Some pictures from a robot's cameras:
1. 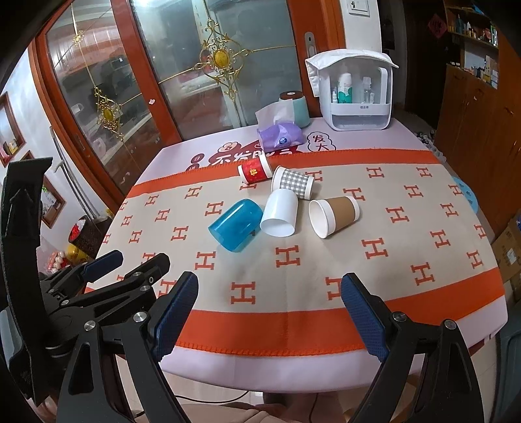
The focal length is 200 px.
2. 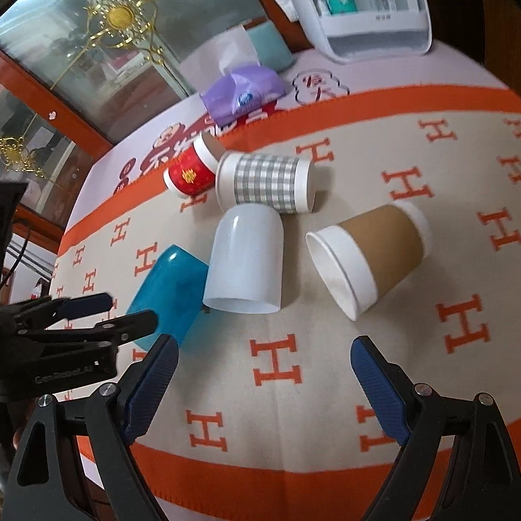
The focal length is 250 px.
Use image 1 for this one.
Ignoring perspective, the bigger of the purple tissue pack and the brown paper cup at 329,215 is the purple tissue pack.
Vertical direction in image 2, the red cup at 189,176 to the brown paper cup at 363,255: down.
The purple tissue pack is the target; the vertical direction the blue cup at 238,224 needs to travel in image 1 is up.
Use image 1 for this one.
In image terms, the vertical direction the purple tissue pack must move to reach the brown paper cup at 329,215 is down.
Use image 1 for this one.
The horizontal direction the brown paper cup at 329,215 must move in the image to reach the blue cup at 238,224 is left.
